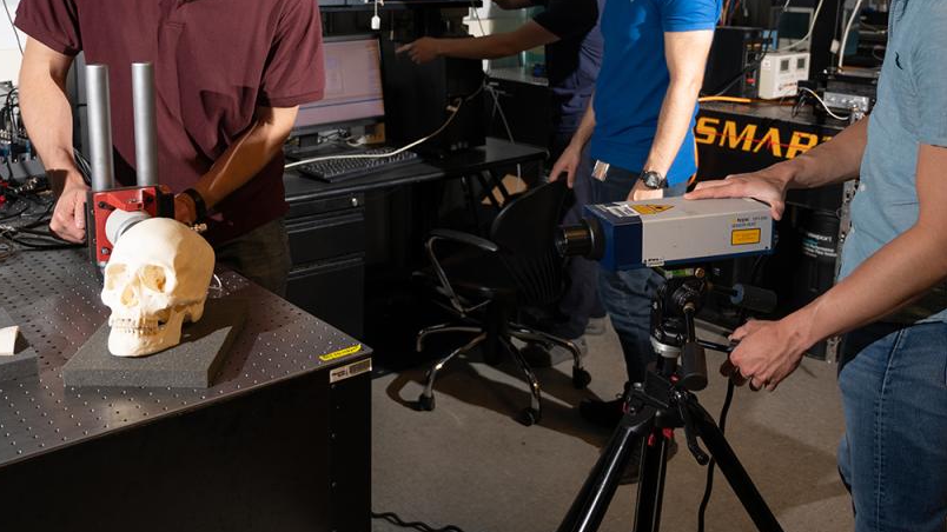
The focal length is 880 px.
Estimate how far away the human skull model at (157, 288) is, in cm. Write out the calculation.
Opposite edges: (154, 217), (154, 354)
Actual span ≈ 16.0 cm
Span in the image = 354 - 217 = 137 px
Distance from the camera = focal length * actual span / span in the image = 880 * 16.0 / 137 = 102.8 cm
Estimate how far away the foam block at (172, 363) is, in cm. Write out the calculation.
Opposite edges: (67, 360), (228, 359)
Actual span ≈ 18.0 cm
Span in the image = sqrt((228 - 67)^2 + (360 - 359)^2) = 161 px
Distance from the camera = focal length * actual span / span in the image = 880 * 18.0 / 161 = 98.4 cm
